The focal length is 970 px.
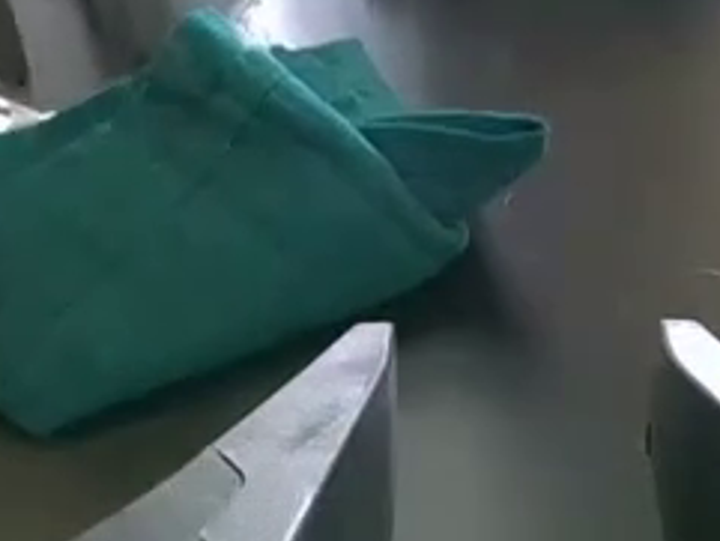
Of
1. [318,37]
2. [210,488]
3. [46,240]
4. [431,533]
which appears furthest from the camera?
[318,37]

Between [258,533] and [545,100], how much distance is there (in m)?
0.296

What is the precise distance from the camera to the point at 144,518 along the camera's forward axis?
67 mm

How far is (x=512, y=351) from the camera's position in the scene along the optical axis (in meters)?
0.251

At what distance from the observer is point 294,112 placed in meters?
0.243

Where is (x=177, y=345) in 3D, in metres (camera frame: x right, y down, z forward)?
(-0.044, 0.018, 0.247)

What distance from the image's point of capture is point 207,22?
0.241m

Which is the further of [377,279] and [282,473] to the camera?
[377,279]

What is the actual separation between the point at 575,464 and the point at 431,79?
18.1 centimetres

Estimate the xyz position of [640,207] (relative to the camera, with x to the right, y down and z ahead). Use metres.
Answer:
(0.085, -0.019, 0.290)

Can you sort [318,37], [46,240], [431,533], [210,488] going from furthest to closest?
1. [318,37]
2. [46,240]
3. [431,533]
4. [210,488]

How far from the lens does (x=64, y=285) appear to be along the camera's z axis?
24.7cm

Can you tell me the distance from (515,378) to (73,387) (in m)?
0.108

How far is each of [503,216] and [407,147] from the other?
0.180 feet

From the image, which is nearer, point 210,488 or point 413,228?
point 210,488

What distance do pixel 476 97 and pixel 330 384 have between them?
272mm

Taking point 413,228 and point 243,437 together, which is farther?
point 413,228

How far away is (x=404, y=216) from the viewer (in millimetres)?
249

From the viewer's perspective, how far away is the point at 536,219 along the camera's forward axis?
29.0 centimetres

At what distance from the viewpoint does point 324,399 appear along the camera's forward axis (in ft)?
0.282

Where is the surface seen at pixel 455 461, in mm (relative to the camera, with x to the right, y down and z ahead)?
(23, 44, 228)

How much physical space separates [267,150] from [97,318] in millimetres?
58

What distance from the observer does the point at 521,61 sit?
36.5cm
